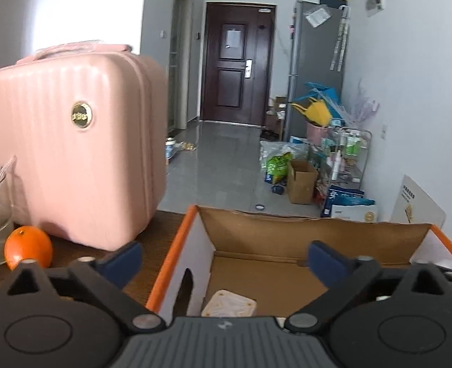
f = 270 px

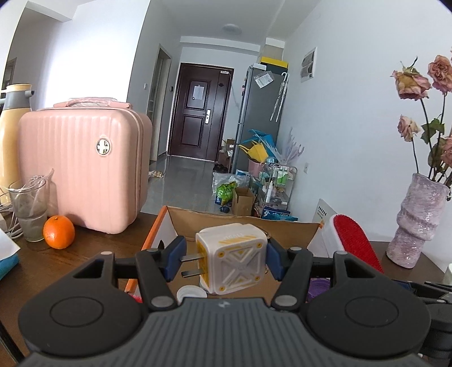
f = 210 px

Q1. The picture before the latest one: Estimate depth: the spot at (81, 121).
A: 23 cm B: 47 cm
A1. A: 23 cm

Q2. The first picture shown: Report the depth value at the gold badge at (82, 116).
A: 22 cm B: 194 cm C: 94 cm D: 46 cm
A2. A: 22 cm

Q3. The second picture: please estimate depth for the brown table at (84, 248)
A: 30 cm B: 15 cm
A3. A: 30 cm

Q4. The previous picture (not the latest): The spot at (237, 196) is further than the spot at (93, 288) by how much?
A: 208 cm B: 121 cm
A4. A: 208 cm

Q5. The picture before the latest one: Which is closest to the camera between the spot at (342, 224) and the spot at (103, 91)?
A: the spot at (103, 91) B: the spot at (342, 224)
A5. A: the spot at (103, 91)

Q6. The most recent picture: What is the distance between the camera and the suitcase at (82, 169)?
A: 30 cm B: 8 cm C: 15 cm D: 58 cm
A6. A: 30 cm

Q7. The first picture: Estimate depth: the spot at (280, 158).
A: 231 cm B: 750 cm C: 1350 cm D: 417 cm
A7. A: 231 cm

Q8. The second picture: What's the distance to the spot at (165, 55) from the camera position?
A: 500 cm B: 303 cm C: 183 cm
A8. B: 303 cm

